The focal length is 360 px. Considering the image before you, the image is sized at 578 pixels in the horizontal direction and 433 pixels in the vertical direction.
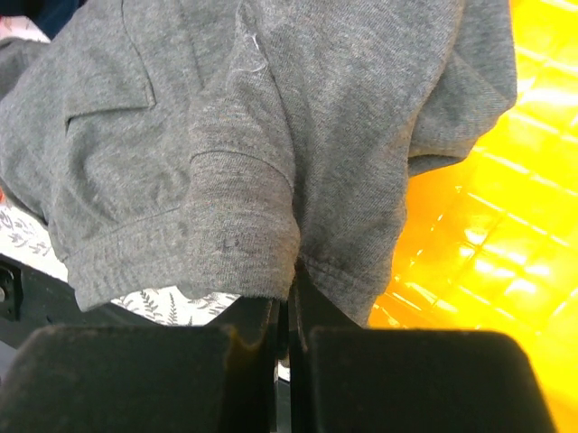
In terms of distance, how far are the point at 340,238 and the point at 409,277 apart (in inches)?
3.91

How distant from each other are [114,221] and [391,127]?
184 mm

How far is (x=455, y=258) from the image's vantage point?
8.66 inches

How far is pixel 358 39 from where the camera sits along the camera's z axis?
0.471 ft

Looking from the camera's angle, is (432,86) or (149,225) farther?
(149,225)

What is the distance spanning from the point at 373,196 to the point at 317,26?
75mm

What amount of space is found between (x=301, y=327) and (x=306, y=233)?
8.2 centimetres

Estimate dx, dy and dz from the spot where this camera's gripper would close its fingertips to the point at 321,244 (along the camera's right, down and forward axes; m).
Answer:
(0.015, -0.009, 0.009)

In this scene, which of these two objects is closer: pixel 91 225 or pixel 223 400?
pixel 223 400

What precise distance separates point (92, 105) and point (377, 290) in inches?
7.58

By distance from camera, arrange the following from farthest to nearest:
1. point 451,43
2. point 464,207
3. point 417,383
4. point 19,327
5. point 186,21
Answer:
point 19,327 > point 464,207 > point 186,21 > point 451,43 > point 417,383

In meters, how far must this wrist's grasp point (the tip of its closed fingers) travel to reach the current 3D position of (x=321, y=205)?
0.030

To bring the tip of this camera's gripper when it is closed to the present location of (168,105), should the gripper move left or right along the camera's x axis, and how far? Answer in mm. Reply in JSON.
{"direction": "left", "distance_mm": 66}

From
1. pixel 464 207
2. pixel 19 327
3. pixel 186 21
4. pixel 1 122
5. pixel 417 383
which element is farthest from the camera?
pixel 19 327

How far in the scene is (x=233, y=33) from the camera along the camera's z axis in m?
0.174

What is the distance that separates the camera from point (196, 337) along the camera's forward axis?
0.110 ft

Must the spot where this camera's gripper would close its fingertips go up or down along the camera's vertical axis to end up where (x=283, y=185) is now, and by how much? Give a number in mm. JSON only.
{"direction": "up", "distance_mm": 32}

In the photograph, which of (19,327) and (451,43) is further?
(19,327)

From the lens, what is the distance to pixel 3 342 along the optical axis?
44.1 centimetres

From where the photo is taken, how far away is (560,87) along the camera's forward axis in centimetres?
18.3

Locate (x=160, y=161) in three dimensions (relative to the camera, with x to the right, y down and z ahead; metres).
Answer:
(-0.075, -0.034, 0.206)

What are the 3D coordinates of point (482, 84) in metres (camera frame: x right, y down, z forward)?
(0.079, -0.056, 0.144)

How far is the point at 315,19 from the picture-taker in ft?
0.483

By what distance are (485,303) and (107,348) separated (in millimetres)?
236

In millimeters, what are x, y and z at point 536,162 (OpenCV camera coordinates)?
(136, -32, 194)

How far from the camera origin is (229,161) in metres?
0.125

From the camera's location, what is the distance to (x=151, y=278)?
0.230 meters
